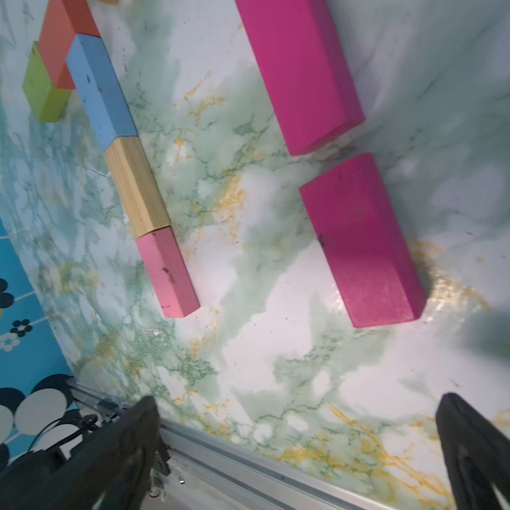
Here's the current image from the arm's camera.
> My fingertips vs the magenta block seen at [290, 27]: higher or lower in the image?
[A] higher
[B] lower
[B] lower
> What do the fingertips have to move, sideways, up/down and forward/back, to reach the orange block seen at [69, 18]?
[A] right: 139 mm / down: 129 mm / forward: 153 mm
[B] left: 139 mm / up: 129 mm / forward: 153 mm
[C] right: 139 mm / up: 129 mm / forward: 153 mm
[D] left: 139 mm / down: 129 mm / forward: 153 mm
[B] left: 139 mm / up: 129 mm / forward: 153 mm
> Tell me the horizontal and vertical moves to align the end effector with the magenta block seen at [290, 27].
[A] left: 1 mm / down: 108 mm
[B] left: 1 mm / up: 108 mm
[B] left: 1 mm / up: 108 mm
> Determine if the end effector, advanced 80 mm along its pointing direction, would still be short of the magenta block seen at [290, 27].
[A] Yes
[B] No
[B] No
